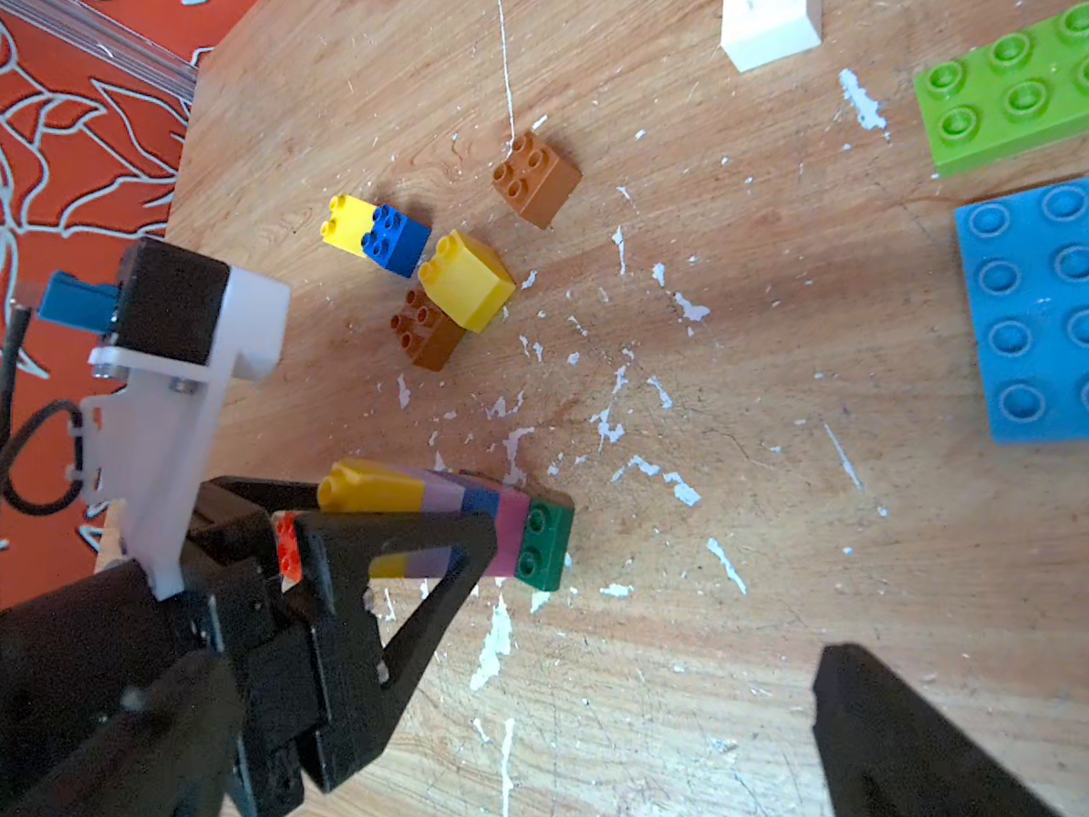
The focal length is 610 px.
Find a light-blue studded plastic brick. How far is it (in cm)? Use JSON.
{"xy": [1062, 361], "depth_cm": 15.7}
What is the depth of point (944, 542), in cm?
17.2
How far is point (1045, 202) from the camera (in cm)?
16.4
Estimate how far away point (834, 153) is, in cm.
21.9
